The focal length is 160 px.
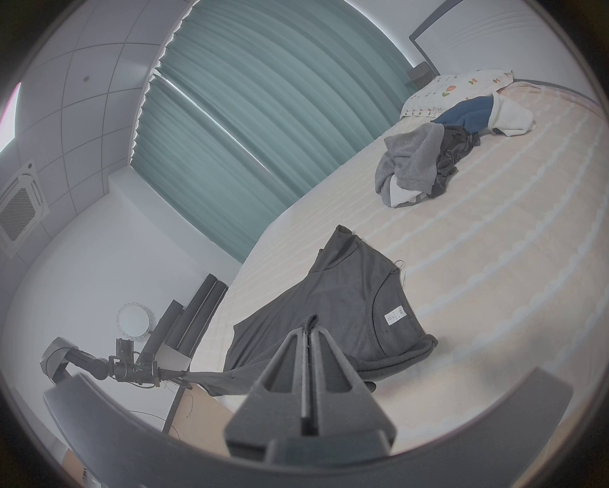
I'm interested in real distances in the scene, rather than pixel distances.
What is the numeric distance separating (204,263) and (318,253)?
7.928ft

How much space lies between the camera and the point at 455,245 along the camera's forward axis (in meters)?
0.211

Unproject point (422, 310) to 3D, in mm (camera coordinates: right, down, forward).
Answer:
(173, 96, 199)

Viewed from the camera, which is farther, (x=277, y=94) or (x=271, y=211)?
(x=271, y=211)

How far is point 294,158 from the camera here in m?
1.516

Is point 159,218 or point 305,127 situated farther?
point 159,218

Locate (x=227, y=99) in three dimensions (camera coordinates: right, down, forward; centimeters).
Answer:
(-74.2, -139.6, 118.2)

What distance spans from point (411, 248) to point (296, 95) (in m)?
1.564

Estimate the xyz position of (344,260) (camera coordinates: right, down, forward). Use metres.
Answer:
(0.101, 0.041, 0.403)

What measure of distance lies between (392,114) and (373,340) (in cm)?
168.7

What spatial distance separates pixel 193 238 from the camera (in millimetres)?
2279

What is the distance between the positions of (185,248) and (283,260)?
7.229 feet

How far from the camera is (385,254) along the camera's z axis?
1.058 ft

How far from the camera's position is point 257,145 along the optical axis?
147.4 centimetres

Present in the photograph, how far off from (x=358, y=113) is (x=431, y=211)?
54.26 inches

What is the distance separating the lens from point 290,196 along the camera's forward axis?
179.2 centimetres

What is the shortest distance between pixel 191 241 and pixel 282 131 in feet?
6.716

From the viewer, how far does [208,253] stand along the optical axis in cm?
240.1

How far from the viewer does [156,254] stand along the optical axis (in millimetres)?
1792

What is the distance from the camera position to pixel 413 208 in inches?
13.41

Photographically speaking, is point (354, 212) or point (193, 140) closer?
point (354, 212)

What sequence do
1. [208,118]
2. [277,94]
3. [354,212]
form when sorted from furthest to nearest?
[208,118] → [277,94] → [354,212]

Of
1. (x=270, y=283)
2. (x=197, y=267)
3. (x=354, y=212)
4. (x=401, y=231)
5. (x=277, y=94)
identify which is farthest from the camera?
(x=197, y=267)
